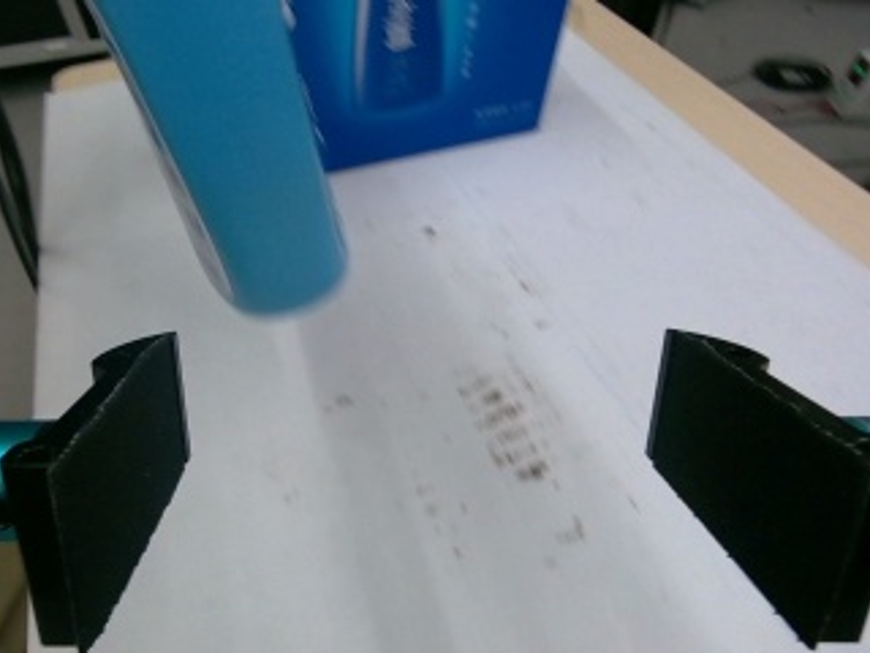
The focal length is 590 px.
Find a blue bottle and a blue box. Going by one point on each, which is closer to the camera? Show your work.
Blue bottle: pixel (202, 50), depth ≈ 12.7 cm
Blue box: pixel (425, 72), depth ≈ 40.8 cm
Compare the depths: 12.7 < 40.8
Closer: blue bottle
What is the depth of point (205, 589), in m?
0.258
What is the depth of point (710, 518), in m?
0.085
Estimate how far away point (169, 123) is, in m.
0.136
